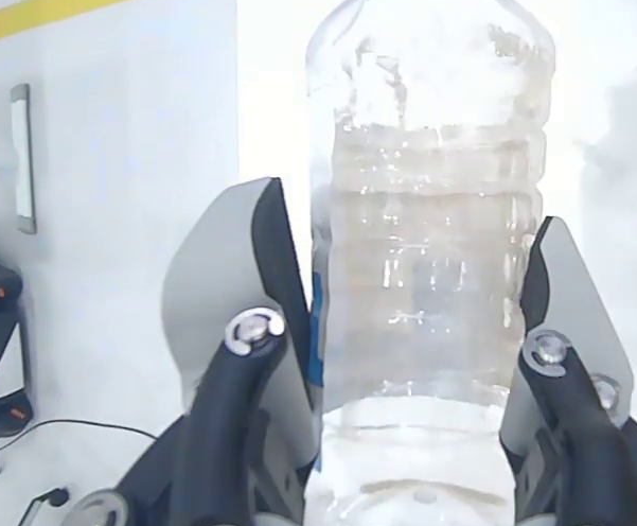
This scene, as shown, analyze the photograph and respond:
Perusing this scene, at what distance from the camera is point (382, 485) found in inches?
4.74

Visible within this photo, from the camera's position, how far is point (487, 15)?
0.106 meters

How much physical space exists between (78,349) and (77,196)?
479 millimetres

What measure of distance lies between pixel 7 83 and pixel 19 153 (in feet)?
0.816

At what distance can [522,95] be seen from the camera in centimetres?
10.7

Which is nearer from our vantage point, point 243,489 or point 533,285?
point 243,489

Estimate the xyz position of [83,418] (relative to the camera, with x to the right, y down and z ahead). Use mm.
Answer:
(-741, 491, 1768)

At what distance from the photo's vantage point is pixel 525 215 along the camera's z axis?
0.111 meters

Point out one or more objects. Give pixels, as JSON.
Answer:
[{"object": "clear plastic bottle", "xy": [428, 86]}]

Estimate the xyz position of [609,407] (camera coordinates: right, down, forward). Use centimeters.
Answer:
(5.1, 2.6, 8.3)

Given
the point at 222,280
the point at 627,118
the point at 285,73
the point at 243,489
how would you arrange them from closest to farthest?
the point at 243,489 → the point at 222,280 → the point at 627,118 → the point at 285,73

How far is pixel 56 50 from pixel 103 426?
1.170 metres

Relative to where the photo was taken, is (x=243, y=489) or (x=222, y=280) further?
(x=222, y=280)

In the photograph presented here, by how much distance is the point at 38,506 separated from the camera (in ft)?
5.904

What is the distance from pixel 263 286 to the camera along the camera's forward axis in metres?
0.099

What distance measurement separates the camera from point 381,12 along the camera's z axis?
0.370ft

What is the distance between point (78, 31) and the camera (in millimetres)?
1575

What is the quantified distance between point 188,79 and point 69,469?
4.408 feet
